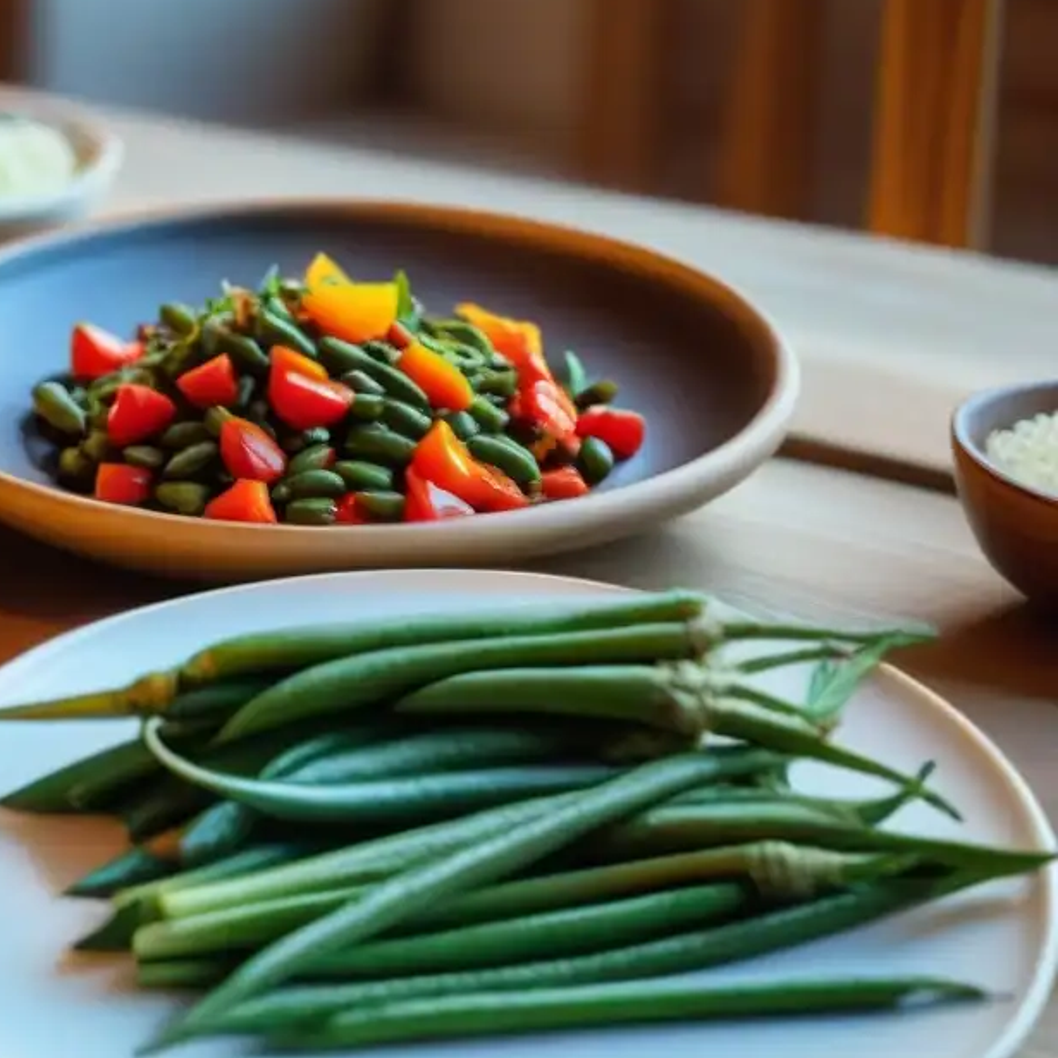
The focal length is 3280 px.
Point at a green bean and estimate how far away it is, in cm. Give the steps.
Pixel: (613, 959)
Edges: (210, 1027), (983, 879)
Size in the image = √((983 - 210)² + (1027 - 879)²) = 787 px
Real size ≈ 15.8 cm
Distance = focal length × real size / size in the image = 3280 × 15.8 / 787 = 65.9 cm
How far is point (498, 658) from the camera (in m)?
0.71
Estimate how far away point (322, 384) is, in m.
0.85
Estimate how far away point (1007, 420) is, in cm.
85.4
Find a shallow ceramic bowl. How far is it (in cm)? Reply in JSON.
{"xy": [448, 258], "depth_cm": 101.2}
